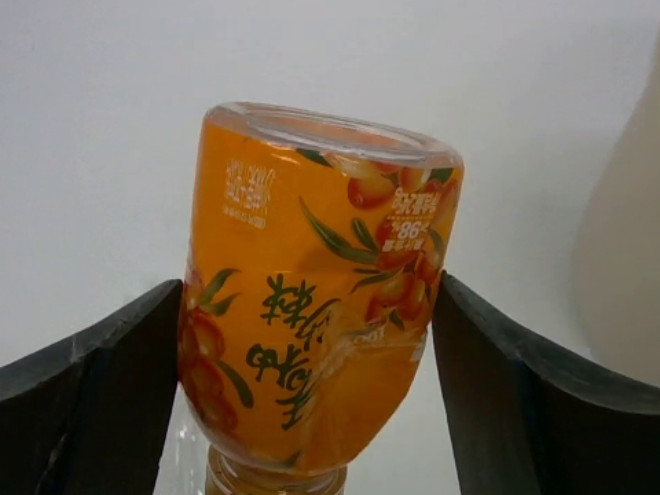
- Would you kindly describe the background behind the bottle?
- Behind the bottle is a plain, pale greyish-white background.
- what depth is the surface at (560, 414) at
A rough figure will do.
- 3 inches
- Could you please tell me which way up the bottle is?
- The bottle is upside down, with its base at the top and its neck at the bottom.
- does the camera sit more than 6.5 inches from the surface at (290, 242)
(yes/no)
- No
- Who is nearer to the camera, the orange-labelled bottle at (315, 312) or the surface at (304, 85)?
- The orange-labelled bottle at (315, 312)
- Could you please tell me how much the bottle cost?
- I'm sorry, but I can't tell the bottle's price from this photo.
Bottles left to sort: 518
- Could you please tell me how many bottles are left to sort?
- 518 bottles
